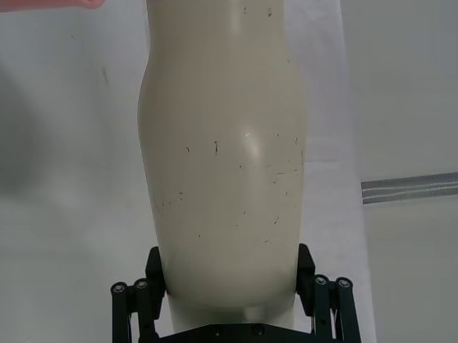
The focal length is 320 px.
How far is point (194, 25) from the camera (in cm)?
9.8
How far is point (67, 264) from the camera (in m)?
0.226
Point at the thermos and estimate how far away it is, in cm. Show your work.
Position in the image: (226, 171)
Edges: (139, 135), (304, 135)
Apparent span = 304 - 139 = 165 px
True span ≈ 6.2 cm
Distance from the camera = focal length * true span / apparent span = 320 * 6.2 / 165 = 12.0 cm
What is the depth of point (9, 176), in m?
0.184
